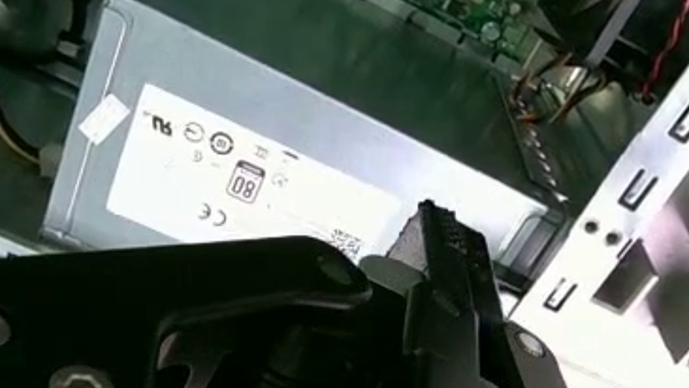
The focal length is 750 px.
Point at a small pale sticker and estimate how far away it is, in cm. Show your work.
Pixel: (110, 112)
Edges: (87, 136), (121, 102)
Apparent size = √((121 − 87)² + (136 − 102)²) = 48 px
Real size ≈ 1.4 cm
Depth = focal length × real size ÷ apparent size = 750 × 1.4 ÷ 48 = 21.9 cm
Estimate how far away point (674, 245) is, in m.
0.392
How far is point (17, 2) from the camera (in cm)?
33.8
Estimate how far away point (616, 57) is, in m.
0.197
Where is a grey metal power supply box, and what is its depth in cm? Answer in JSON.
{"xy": [256, 102], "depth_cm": 20.6}
